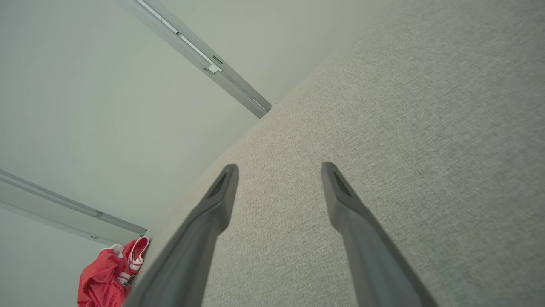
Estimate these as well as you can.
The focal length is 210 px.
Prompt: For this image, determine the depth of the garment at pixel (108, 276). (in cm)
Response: That's 43.1cm.

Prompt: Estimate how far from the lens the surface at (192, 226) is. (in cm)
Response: Its depth is about 7.1cm.

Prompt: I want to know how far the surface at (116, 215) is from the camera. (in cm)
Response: The depth is 111.8cm.

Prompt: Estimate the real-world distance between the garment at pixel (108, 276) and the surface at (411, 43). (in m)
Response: Best guess: 0.674m.

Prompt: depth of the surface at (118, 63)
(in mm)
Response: Approximately 672mm.

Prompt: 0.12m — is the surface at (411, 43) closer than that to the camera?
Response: Nope

